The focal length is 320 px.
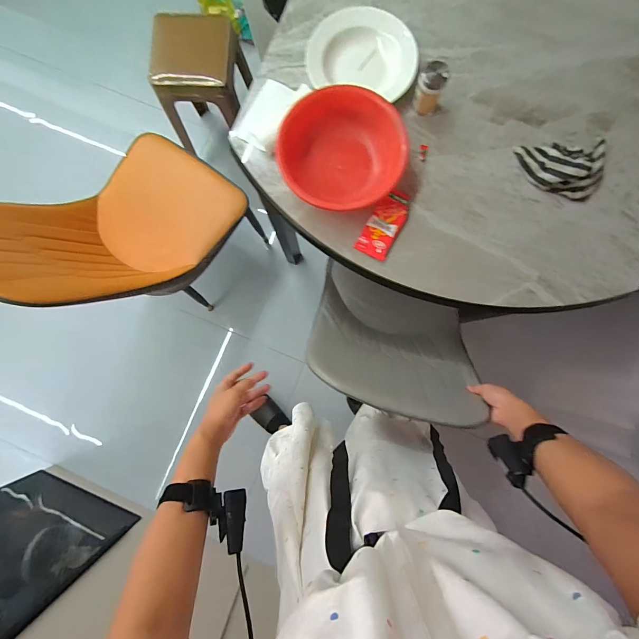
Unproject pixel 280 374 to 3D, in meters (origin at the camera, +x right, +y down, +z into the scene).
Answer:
(-0.174, 0.244, 1.405)

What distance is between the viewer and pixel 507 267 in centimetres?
60.9

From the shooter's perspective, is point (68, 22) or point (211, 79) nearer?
point (211, 79)

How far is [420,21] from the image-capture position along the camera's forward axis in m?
0.65

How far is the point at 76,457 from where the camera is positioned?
5.127 feet

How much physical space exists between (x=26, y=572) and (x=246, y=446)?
0.76 metres

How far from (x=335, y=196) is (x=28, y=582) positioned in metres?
1.51

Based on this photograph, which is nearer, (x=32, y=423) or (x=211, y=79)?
(x=211, y=79)

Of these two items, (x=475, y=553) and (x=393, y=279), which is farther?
(x=393, y=279)

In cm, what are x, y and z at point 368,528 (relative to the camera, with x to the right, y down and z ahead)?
(5.8, 24.9, 38.0)

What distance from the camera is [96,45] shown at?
1.82 metres

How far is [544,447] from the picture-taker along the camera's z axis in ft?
1.40

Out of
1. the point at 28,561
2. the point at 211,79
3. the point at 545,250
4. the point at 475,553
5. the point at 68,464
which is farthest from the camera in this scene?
the point at 68,464

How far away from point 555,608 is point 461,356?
2.034 feet

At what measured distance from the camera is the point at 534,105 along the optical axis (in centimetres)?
61.4

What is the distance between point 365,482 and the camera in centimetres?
45.0

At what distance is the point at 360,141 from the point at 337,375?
1.428 feet

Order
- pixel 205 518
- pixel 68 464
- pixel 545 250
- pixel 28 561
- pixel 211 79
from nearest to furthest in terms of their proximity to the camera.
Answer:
pixel 205 518
pixel 545 250
pixel 211 79
pixel 28 561
pixel 68 464

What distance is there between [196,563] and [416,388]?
0.42 m

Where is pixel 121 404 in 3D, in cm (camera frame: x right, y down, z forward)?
(-105.5, 45.4, 169.3)

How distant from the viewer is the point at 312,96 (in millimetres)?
555

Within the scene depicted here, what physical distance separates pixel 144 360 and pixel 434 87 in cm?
172.5

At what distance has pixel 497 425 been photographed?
1.735ft
